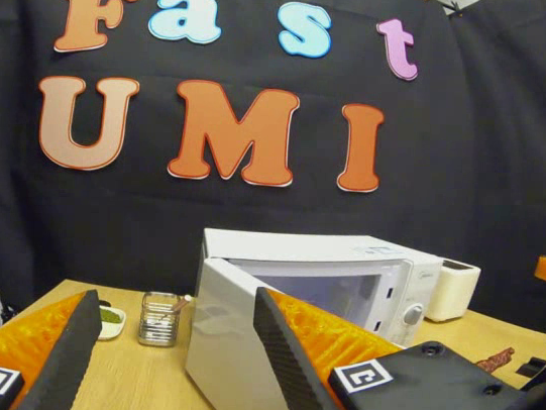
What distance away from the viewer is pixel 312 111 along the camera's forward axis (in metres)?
0.948

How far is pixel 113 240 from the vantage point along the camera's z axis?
826 millimetres

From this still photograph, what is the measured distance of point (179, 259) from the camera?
887 millimetres

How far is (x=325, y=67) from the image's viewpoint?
955 mm

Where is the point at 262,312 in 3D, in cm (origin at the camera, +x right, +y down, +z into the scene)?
(-0.2, 5.9, 14.9)

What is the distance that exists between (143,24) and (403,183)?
1038mm

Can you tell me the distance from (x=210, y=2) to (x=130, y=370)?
1145mm

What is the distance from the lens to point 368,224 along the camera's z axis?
41.18 inches

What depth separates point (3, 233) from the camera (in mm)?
724

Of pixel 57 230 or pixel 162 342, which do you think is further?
pixel 57 230

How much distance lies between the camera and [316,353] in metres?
0.104

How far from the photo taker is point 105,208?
80.4cm

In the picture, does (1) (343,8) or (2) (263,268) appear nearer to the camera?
(2) (263,268)

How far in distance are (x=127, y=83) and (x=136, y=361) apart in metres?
0.792

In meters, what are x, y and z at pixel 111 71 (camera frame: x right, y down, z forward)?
(-0.446, -0.433, 0.759)

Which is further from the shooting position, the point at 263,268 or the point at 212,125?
the point at 212,125

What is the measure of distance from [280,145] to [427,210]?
25.12 inches

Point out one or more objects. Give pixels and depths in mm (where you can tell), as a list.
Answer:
- dish (107,322)
- small metal rack (157,320): 572 mm
- door (232,366): 352 mm
